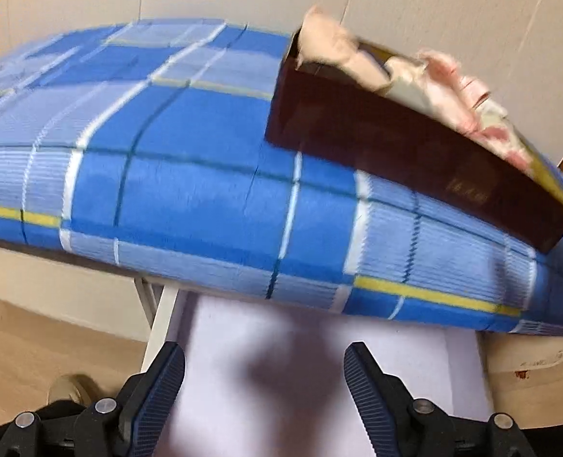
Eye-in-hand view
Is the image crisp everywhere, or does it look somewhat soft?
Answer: Somewhat soft
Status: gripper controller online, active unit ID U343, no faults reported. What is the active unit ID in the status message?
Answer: The active unit ID is U343.
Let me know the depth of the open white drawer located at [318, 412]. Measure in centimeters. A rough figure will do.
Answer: About 31 centimetres.
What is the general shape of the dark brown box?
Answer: Long and rectangular
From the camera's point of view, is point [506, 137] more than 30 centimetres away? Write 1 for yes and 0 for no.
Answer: 0
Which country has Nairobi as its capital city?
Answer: Kenya
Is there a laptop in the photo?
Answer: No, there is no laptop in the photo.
